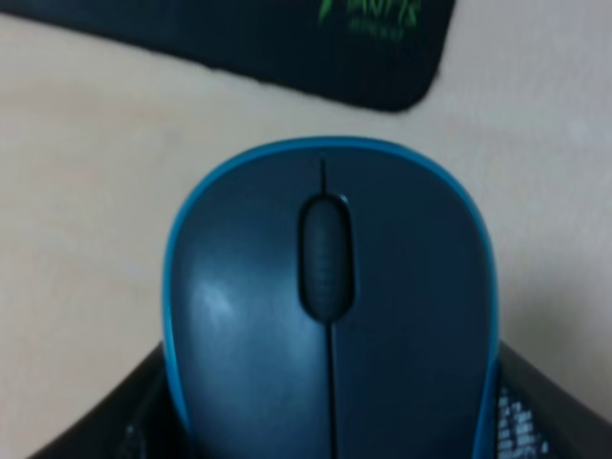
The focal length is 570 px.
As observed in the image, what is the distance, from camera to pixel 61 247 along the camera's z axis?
287 millimetres

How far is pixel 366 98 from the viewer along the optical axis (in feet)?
0.85

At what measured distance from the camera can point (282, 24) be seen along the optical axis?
25.6 centimetres

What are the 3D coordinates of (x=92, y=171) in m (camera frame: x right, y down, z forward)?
(-0.101, -0.030, 0.279)

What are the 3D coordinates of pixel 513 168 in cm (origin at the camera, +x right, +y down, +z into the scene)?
(9.3, -2.9, 25.7)

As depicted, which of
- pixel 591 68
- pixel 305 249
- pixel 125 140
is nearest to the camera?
pixel 305 249

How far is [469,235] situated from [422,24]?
174 mm

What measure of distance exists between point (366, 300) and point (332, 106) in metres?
0.18

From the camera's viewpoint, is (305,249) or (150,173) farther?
(150,173)

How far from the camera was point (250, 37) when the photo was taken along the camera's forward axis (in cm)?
25.8

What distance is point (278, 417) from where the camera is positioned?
0.304ft

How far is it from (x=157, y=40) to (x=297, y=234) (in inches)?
7.78

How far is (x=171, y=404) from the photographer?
3.98 inches

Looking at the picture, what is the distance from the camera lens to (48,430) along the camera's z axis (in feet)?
1.01

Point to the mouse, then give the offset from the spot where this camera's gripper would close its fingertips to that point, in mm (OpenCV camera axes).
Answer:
(330, 306), offset (0, -19, -24)

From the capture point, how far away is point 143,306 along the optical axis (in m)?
0.29

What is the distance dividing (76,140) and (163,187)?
47mm

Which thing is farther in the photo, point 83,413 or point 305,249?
point 83,413
